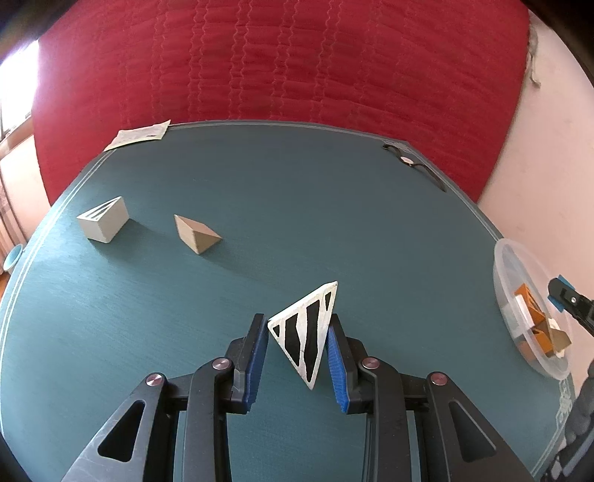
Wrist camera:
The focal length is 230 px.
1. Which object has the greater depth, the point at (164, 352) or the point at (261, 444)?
That would be the point at (164, 352).
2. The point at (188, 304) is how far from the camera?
Depth: 150 millimeters.
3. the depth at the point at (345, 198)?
273 millimeters, roughly.
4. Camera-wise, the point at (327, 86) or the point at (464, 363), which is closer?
Looks like the point at (464, 363).
